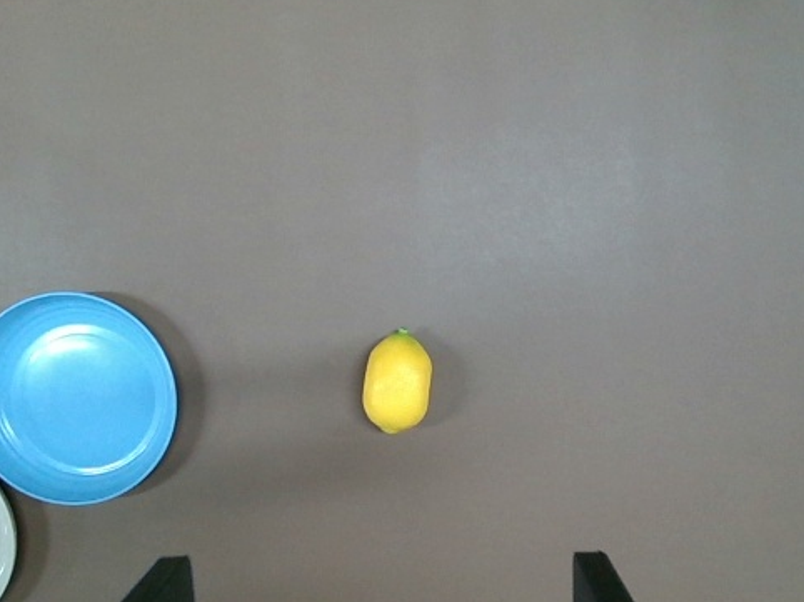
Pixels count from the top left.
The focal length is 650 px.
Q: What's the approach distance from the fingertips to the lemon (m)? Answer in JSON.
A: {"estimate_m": 0.385}
